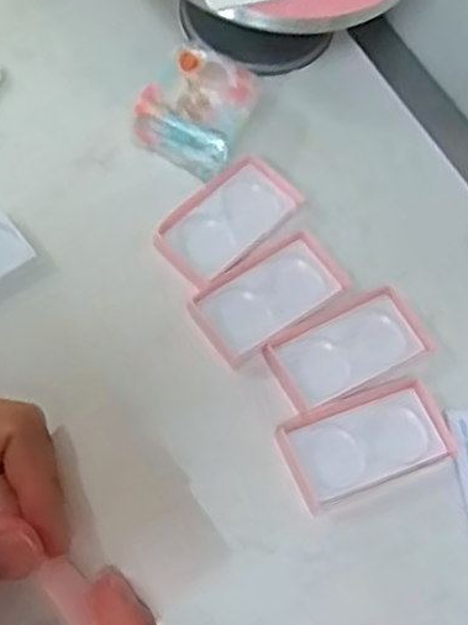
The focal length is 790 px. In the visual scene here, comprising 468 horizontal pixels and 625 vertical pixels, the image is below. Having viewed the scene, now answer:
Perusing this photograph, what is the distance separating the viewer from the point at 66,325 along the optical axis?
2.460ft

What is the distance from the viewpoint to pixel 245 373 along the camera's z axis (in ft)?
2.505

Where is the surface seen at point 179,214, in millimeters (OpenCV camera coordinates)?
(-57, -99, 813)

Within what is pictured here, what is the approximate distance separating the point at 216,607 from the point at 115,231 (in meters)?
0.372

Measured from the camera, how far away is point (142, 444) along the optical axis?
0.747 meters

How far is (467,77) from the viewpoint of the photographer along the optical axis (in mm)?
944

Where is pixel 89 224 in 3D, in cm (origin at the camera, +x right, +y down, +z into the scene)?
(-14.7, -8.9, 79.6)

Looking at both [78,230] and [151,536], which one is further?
[78,230]

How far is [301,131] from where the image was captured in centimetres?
91.7

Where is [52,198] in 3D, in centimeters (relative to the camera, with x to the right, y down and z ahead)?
(-18.8, -11.8, 81.0)

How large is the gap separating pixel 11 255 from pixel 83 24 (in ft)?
1.143

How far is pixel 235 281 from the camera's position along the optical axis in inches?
30.88

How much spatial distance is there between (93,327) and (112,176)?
0.596 feet

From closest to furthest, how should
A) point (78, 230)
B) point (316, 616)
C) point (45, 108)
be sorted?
point (316, 616) < point (78, 230) < point (45, 108)

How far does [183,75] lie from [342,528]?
1.571ft

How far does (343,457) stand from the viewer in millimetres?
735

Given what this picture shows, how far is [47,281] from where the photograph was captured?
2.484 feet

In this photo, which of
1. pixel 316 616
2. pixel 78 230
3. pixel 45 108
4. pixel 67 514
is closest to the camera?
pixel 67 514

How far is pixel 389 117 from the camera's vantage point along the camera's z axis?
3.040ft

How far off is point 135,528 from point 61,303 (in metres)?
0.224

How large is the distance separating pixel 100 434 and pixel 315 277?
26.8 centimetres

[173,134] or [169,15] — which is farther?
[169,15]

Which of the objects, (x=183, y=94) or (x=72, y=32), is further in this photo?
(x=72, y=32)
